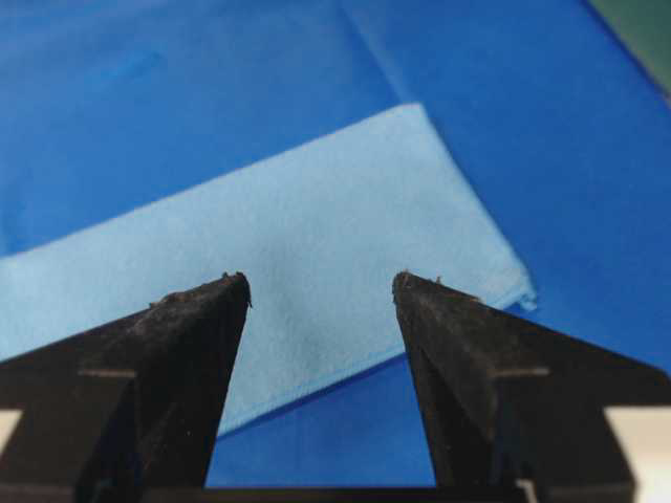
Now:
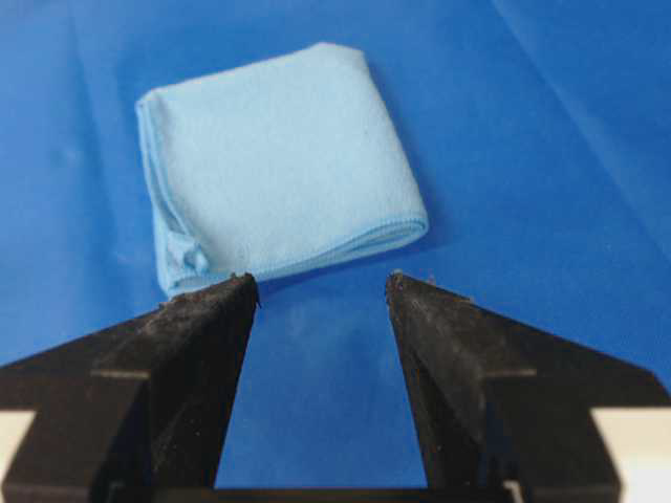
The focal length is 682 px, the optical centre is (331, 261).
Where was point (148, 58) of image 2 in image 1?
[48, 189]
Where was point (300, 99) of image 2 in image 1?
[213, 237]
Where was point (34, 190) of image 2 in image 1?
out of view
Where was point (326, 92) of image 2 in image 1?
[241, 229]
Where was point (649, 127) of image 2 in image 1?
[582, 261]
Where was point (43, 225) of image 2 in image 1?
out of view
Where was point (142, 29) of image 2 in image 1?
[42, 154]
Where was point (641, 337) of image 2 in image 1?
out of view
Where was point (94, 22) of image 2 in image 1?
out of view
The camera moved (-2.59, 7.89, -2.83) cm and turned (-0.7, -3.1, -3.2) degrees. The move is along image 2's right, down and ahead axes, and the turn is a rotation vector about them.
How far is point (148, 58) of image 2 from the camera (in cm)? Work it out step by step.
Match in image 1: (48, 189)
Lens distortion: small
With the camera's turn undone = (48, 189) rotated by (0.7, 3.1, 3.2) degrees = (95, 168)
Disparity in y = 168 - 58 = 110 px
Pixels from centre = 168 - 261 = -93 px
Depth = (focal length · move down - pixels from centre · move ahead) / disparity = (682 · 7.89 - (-93) · (-2.83)) / 110 = (5380.98 - 263.19) / 110 = 5117.79 / 110 = 46.5 cm
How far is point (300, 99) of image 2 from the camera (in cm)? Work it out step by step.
Match in image 1: (213, 237)
Lens distortion: small
With the camera's turn undone = (213, 237) rotated by (0.7, 3.1, 3.2) degrees = (252, 223)
Disparity in y = 223 - 99 = 124 px
Pixels from centre = 223 - 261 = -38 px
Depth = (focal length · move down - pixels from centre · move ahead) / disparity = (682 · 7.89 - (-38) · (-2.83)) / 124 = (5380.98 - 107.54) / 124 = 5273.44 / 124 = 42.5 cm
